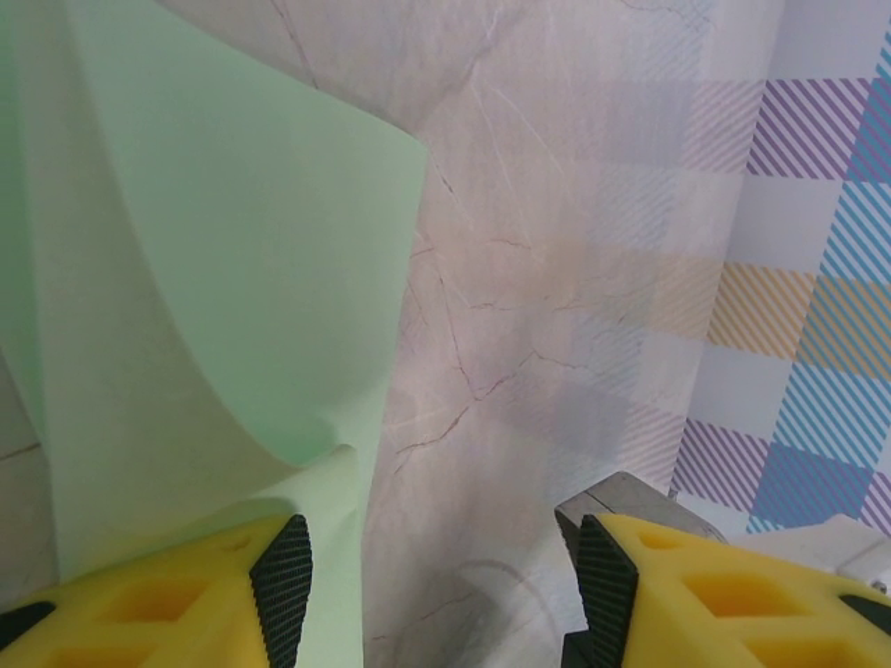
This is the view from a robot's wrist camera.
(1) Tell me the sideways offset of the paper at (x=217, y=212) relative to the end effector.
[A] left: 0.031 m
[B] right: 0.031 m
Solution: [A] left: 0.031 m
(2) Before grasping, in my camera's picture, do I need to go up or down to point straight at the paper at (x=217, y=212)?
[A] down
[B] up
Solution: [B] up
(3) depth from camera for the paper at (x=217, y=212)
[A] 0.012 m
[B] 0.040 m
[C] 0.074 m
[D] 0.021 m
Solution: [C] 0.074 m
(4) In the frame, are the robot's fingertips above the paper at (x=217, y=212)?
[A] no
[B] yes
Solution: [A] no
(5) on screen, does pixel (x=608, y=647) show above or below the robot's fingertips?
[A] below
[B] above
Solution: [A] below
